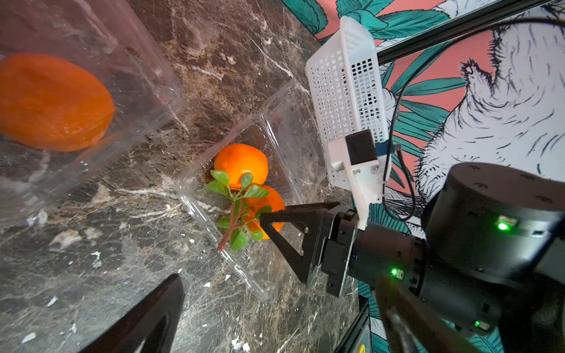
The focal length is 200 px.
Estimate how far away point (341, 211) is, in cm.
18.9
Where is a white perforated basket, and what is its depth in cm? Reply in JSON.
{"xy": [342, 68], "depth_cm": 36.1}
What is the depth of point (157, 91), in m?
0.206
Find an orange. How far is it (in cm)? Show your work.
Position in the image: (240, 158)
Edges: (219, 170), (267, 160)
Size in pixels = √((267 − 219)² + (170 − 160)²) = 49 px
Physical size ≈ 5.5 cm
Depth = focal length × physical size / size in pixels = 200 × 5.5 / 49 = 22.4 cm
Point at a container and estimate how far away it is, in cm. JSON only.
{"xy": [279, 131], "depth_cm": 36.0}
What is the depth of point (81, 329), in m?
0.152
